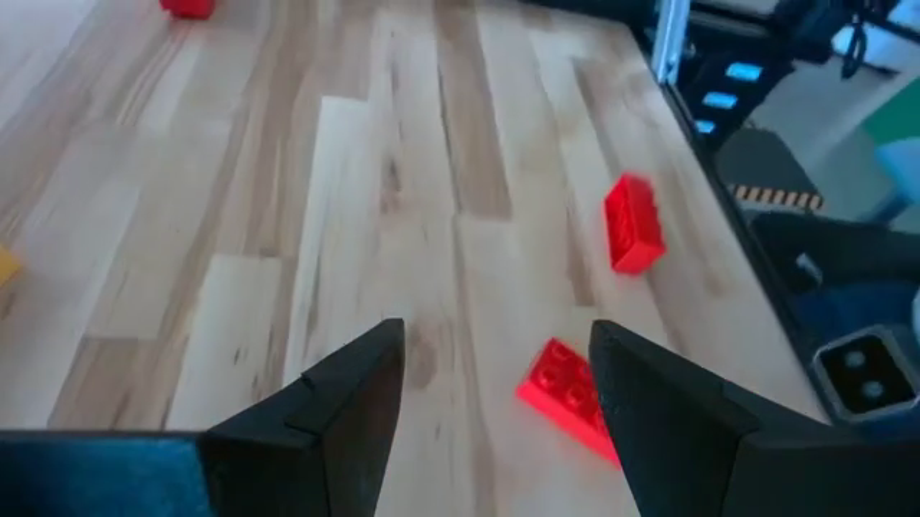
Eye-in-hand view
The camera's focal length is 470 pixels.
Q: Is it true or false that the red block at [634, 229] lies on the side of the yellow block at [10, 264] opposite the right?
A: False.
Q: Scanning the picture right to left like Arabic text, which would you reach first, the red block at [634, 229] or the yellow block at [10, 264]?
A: The red block.
